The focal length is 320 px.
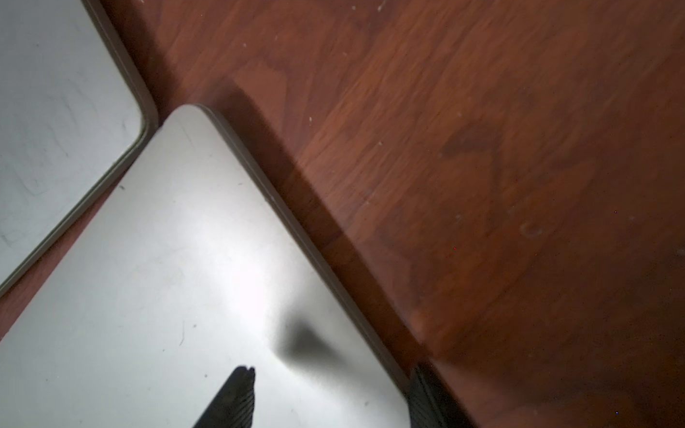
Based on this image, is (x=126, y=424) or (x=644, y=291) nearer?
(x=644, y=291)

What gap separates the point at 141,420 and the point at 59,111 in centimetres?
12.6

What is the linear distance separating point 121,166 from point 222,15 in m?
0.068

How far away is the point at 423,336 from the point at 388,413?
0.026 metres

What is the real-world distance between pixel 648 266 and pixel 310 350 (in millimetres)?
94

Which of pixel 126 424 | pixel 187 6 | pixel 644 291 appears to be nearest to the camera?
pixel 644 291

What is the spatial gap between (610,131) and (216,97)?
0.112 metres

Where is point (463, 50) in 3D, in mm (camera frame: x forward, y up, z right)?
(83, 39, 31)

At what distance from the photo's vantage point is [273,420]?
12.1cm

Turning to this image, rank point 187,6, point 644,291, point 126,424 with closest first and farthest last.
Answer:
point 644,291
point 187,6
point 126,424

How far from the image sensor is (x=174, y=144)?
0.111 m

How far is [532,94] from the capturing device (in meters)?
0.080

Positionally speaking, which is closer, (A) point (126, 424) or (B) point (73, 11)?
(B) point (73, 11)

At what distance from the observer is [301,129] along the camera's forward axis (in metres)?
0.103

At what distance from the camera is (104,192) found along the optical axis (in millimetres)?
134

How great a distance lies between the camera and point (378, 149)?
0.315 feet

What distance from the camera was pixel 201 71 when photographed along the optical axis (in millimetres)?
109

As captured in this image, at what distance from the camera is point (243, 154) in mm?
106

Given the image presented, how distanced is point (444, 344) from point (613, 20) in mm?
87

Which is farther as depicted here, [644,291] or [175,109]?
[175,109]

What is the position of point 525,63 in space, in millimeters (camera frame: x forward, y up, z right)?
(79, 34, 45)

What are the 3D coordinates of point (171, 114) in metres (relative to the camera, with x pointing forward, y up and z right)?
(0.109, 0.032, -0.058)

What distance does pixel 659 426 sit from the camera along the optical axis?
3.36 inches
